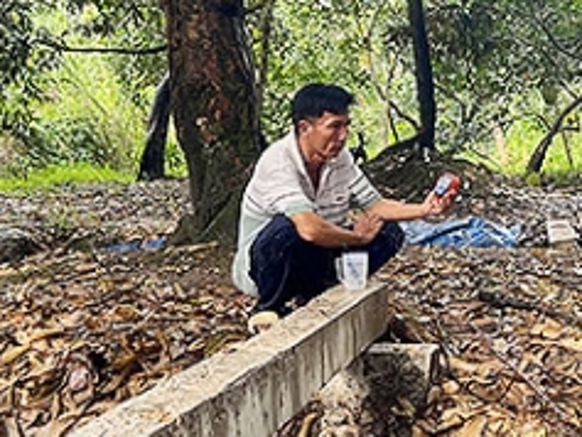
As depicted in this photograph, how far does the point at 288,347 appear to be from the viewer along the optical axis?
2556 millimetres

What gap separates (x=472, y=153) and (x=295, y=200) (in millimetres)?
10927

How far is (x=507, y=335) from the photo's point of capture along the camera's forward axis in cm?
378

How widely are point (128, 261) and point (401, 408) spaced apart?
2524 mm

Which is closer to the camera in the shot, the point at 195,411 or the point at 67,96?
the point at 195,411

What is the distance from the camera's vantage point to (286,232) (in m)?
3.51

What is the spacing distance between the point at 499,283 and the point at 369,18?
11.6 m

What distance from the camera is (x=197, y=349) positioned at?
3721mm

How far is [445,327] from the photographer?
3.88 metres

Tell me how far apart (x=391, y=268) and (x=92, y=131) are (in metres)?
11.2

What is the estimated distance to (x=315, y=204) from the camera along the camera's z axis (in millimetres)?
3650

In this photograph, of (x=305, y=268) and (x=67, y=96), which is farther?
(x=67, y=96)

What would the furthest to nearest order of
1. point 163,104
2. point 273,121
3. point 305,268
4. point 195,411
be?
1. point 273,121
2. point 163,104
3. point 305,268
4. point 195,411

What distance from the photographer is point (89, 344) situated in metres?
3.80

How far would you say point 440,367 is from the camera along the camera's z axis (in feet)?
11.3

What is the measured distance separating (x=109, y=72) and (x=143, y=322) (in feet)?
41.8

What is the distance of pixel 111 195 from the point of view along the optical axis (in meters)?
10.4

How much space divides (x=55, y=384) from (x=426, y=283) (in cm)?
172

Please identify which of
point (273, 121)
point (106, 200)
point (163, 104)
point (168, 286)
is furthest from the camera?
point (273, 121)

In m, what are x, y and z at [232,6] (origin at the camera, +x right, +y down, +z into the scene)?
(-0.29, -1.09, 5.66)

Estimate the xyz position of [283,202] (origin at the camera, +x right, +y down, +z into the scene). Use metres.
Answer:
(-0.02, -0.05, 3.41)

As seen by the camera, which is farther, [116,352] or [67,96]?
[67,96]

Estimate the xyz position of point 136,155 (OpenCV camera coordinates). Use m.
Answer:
(-2.13, -0.88, 15.60)
